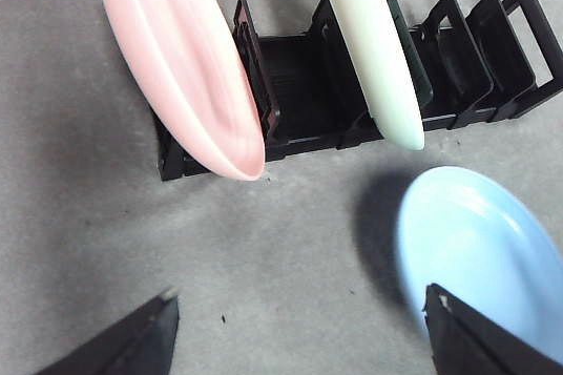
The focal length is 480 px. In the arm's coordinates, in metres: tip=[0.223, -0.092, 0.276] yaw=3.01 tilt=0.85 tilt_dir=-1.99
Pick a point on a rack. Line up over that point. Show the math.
Rack: pixel (305, 81)
Going straight down, the gripper lands at: (197, 374)
Error right in the image ≈ 0.072 m
Error up in the image ≈ 0.254 m
Image right, in the arm's axes = (cos(yaw), sin(yaw)) = (cos(3.01), sin(3.01)) = (-0.991, 0.131)
Image up, in the arm's axes = (-sin(yaw), cos(yaw)) = (-0.131, -0.991)
Move = error right * image right + error up * image up = 0.072 * (-0.991, 0.131) + 0.254 * (-0.131, -0.991) = (-0.105, -0.242) m
Target = tip + move = (0.223, -0.092) + (-0.105, -0.242) = (0.118, -0.334) m
Length of the move = sqrt((-0.105)^2 + (-0.242)^2) = 0.264 m
Lined up to begin with (within 0.02 m)? 0.264 >= 0.02, so no
